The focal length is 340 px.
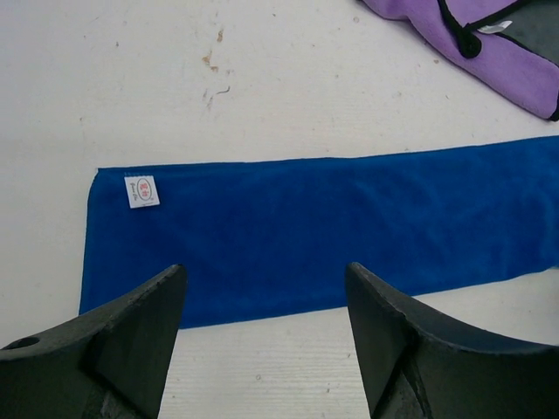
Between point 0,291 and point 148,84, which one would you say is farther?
point 148,84

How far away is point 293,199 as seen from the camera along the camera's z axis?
0.337 metres

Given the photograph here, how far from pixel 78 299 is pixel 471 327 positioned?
0.314 m

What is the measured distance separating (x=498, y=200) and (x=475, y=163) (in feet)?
0.153

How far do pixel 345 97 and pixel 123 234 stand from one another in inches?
10.55

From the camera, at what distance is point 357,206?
0.345 metres

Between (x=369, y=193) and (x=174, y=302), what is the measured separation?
26.2 centimetres

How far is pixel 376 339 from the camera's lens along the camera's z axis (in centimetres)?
10.4

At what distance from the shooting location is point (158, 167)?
328 millimetres

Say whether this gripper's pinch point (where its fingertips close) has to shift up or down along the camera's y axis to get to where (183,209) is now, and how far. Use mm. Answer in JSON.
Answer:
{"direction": "up", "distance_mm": 28}

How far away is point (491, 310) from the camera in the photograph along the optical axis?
1.136ft

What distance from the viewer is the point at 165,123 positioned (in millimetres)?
340

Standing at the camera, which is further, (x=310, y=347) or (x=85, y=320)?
(x=310, y=347)

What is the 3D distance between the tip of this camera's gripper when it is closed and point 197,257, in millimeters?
179

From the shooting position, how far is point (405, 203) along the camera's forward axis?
0.353 m

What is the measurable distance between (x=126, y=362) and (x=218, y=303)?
22.3 cm

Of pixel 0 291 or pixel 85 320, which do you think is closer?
pixel 85 320

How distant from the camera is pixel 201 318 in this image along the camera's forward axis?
30.2 cm

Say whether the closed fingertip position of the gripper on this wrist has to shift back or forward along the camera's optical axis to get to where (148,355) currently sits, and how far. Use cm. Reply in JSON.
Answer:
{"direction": "back", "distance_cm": 4.5}

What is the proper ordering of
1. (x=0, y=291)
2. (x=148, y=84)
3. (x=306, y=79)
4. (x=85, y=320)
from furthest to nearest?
1. (x=306, y=79)
2. (x=148, y=84)
3. (x=0, y=291)
4. (x=85, y=320)

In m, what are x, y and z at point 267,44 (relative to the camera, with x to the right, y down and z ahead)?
(-0.019, -0.187, 0.376)

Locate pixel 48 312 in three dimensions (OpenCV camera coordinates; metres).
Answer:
(-0.203, 0.086, 0.289)

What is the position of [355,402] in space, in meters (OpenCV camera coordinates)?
(0.065, 0.174, 0.309)

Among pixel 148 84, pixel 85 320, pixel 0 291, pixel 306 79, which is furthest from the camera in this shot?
pixel 306 79

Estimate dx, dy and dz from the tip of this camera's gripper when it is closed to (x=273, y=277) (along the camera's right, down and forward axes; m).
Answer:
(-0.002, 0.036, 0.169)

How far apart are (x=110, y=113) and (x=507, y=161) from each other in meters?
0.430

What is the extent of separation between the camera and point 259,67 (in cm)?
36.8
